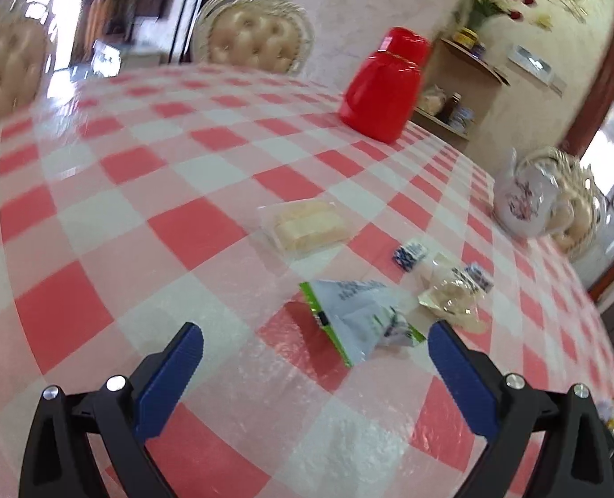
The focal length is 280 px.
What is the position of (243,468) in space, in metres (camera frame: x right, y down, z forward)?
(-0.030, 0.101, 0.094)

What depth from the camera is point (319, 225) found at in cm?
21.2

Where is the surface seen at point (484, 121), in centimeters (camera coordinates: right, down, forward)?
(88.8, -64.3, 106.5)

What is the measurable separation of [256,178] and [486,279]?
259 millimetres

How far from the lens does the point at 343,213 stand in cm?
26.7

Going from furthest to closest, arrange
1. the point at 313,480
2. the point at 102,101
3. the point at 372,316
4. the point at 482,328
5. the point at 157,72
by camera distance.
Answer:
the point at 157,72 > the point at 102,101 > the point at 482,328 > the point at 372,316 > the point at 313,480

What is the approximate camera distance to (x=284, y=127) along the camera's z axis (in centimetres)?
38.4

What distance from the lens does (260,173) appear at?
0.878 feet

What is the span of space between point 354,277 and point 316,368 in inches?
3.29

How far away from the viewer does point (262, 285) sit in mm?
175

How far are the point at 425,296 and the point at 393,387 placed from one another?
0.076 metres

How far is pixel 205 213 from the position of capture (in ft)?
0.662

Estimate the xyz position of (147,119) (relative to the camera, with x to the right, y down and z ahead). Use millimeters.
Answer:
(-206, -165, 282)

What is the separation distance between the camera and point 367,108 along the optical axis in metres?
0.457

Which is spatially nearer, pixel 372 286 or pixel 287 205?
pixel 372 286

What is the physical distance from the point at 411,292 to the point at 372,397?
10.5 cm

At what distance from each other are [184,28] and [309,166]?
8.612 feet

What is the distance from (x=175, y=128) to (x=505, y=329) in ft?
1.442

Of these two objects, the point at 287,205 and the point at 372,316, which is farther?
the point at 287,205

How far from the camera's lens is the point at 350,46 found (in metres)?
1.017

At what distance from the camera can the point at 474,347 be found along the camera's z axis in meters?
0.194

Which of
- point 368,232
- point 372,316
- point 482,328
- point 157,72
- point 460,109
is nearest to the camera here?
point 372,316

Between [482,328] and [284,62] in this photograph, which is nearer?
[482,328]
